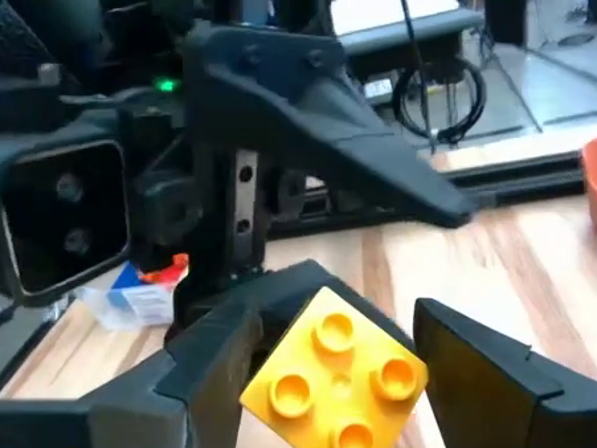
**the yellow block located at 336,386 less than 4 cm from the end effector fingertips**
yep

